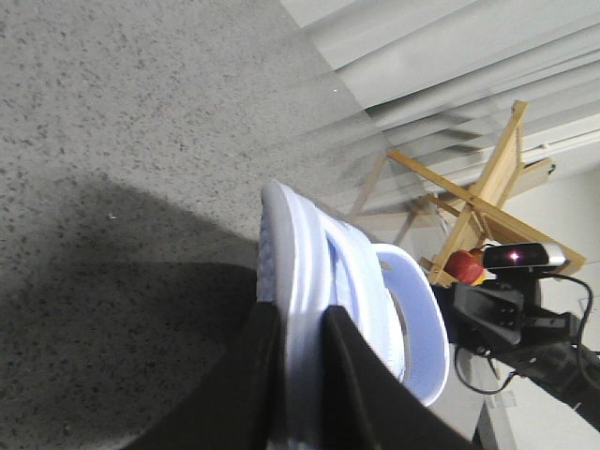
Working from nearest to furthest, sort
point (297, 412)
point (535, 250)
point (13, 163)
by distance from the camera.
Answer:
point (297, 412), point (13, 163), point (535, 250)

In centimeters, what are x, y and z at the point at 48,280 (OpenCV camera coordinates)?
(-9.4, 2.8, 17.4)

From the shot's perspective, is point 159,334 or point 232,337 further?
point 232,337

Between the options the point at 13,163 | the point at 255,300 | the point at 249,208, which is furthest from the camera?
the point at 249,208

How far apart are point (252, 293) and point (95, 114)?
149 millimetres

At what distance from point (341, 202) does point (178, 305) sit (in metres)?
0.35

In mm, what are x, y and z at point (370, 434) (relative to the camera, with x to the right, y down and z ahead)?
(10, 31, 64)

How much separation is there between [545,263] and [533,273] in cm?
1.7

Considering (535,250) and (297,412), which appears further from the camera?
(535,250)

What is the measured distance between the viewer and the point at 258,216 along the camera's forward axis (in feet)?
1.14

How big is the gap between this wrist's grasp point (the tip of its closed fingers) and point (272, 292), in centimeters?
1.5

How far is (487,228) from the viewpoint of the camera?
1.01 meters

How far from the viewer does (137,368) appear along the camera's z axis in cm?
20.2

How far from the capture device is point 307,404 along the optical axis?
10.1 centimetres

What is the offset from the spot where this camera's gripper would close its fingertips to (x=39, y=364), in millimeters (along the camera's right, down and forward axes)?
(-90, 22, 46)

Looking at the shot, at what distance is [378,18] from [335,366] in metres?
0.62

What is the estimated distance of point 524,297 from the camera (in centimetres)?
45.3

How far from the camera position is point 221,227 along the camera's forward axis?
0.971ft

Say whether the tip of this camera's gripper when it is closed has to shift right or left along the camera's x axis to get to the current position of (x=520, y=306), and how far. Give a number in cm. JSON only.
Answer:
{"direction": "right", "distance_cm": 19.5}

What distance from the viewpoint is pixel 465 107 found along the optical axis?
979 millimetres

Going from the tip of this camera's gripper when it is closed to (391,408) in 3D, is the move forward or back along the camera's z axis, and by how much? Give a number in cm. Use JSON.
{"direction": "back", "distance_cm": 4.5}

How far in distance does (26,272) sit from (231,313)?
0.13m

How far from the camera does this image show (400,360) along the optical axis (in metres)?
0.24

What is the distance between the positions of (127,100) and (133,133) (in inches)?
0.72

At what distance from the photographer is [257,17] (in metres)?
0.47

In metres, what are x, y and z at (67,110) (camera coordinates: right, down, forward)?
(-0.103, -0.042, 0.206)

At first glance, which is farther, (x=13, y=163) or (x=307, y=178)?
(x=307, y=178)
